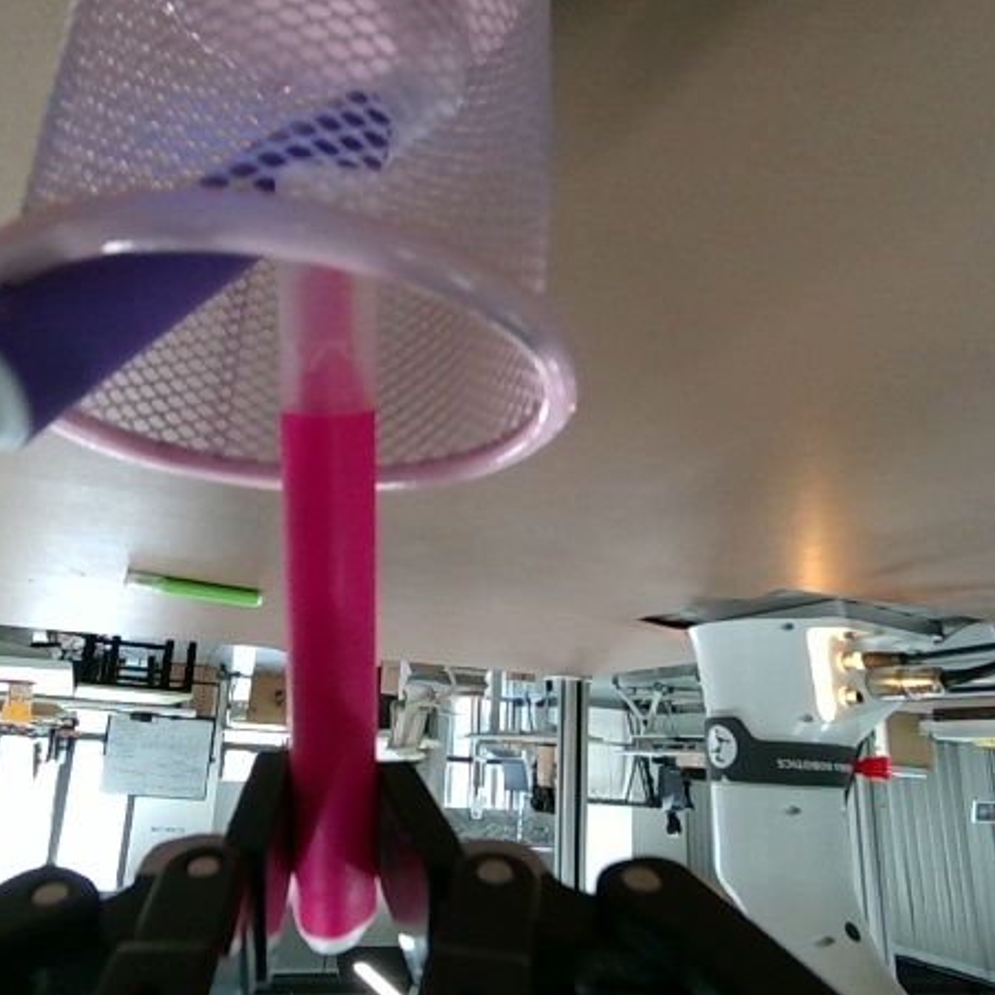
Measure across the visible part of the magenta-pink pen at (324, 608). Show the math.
Actual size ≈ 1.3 cm
Opposite edges: (289, 609), (375, 607)
Apparent size = √((375 - 289)² + (609 - 607)²) = 86 px
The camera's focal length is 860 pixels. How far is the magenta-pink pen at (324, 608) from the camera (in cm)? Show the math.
Depth = focal length × actual size / apparent size = 860 × 1.3 / 86 = 13.0 cm
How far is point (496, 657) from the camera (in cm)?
116.8
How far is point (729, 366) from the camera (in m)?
0.308
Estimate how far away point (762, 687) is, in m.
0.733
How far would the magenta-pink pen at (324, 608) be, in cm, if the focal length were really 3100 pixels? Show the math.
Depth = focal length × actual size / apparent size = 3100 × 1.3 / 86 = 46.9 cm
